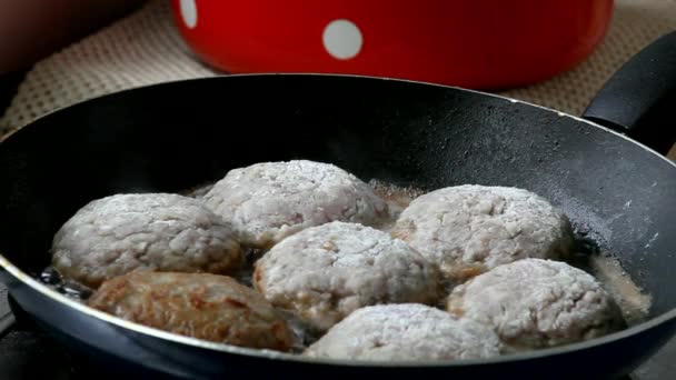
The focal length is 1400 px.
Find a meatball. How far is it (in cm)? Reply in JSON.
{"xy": [195, 308], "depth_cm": 49.3}
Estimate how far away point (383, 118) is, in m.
0.675
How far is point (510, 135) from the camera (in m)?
0.654
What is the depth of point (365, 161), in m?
0.676
